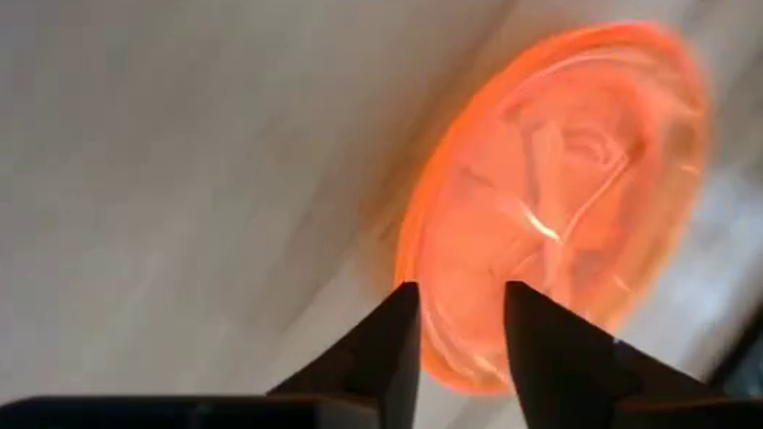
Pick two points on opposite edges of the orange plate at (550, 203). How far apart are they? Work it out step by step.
Physical span ≈ 16.1 cm
Opposite edges: (443, 383), (657, 26)
Span in pixels = √((657 − 443)² + (383 − 26)²) = 416 px
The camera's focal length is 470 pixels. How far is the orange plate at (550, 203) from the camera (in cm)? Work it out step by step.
Depth = focal length × physical span ÷ span in pixels = 470 × 16.1 ÷ 416 = 18.2 cm
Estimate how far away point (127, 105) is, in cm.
10.4
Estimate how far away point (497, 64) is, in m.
0.149
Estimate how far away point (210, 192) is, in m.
0.121
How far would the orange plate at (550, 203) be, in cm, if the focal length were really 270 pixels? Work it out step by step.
Depth = focal length × physical span ÷ span in pixels = 270 × 16.1 ÷ 416 = 10.4 cm
